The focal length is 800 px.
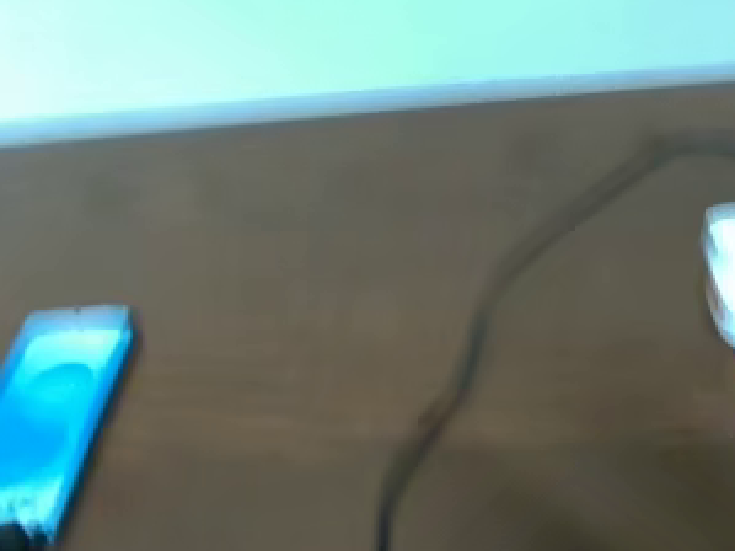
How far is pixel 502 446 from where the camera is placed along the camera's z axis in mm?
401

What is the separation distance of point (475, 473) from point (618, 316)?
0.13 m

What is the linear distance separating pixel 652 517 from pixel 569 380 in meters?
0.09

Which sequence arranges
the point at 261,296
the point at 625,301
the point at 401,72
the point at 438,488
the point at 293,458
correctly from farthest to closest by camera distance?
the point at 401,72 > the point at 261,296 > the point at 625,301 > the point at 293,458 > the point at 438,488

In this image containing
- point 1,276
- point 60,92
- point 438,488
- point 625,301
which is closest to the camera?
point 438,488

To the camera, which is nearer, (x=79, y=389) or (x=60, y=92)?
(x=79, y=389)

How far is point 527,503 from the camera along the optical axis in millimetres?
375

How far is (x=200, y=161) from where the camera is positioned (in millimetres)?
659

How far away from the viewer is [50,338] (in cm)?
51.1

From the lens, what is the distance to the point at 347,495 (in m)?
0.40

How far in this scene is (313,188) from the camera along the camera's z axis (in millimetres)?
601

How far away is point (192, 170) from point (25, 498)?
0.31m

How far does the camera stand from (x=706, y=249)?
479mm

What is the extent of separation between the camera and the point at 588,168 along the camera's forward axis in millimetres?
563

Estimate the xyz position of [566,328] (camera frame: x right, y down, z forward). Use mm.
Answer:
(115, 30, 453)

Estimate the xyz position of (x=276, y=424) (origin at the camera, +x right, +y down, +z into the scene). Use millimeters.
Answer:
(-49, 81, 439)

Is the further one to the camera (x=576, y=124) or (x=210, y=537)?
(x=576, y=124)

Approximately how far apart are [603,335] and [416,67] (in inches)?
11.70

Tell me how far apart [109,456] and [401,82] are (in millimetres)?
373

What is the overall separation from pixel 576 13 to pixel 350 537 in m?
0.42

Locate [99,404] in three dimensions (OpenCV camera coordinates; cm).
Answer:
(-15.1, 7.3, 46.1)

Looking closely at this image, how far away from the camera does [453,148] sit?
61.0 cm

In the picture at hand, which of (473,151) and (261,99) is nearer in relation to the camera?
(473,151)
